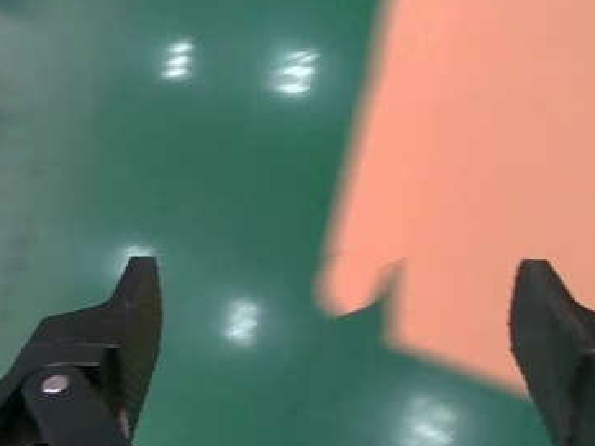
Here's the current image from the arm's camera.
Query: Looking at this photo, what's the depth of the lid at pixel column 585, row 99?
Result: About 35.9 cm.
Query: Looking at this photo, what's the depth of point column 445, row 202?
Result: About 41.5 cm.
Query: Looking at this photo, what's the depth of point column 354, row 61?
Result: About 51.0 cm.
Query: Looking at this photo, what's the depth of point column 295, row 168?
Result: About 54.3 cm.
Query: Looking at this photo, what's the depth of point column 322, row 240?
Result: About 51.0 cm.
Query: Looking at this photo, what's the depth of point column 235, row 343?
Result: About 57.6 cm.
